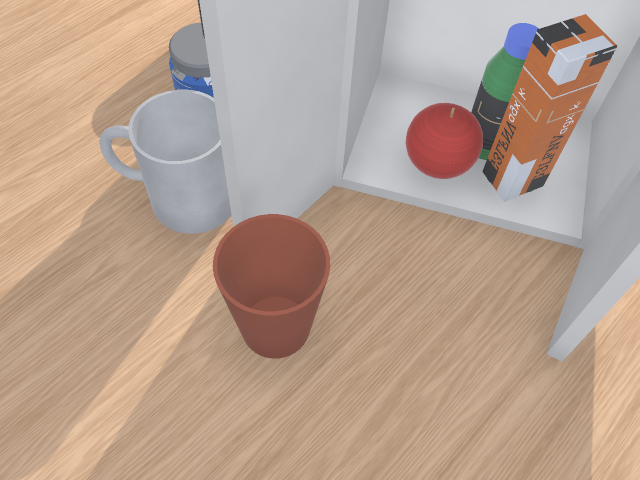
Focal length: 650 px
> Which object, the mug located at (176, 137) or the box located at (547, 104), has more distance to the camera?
mug
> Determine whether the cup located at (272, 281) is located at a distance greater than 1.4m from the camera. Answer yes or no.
no
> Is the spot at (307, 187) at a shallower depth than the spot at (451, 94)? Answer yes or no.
yes
